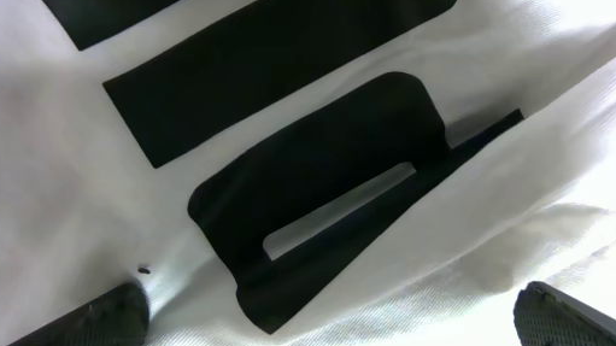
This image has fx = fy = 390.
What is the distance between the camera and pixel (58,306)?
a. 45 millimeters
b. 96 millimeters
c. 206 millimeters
b
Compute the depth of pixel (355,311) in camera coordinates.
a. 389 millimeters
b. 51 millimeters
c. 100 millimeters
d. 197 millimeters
c
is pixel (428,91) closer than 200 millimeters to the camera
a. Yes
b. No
a
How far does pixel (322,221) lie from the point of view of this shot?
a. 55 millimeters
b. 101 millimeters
b
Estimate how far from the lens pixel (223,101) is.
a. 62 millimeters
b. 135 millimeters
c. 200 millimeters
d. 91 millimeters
d
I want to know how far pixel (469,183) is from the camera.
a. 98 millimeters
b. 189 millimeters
a
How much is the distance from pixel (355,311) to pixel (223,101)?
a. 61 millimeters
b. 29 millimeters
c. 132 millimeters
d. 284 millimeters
a
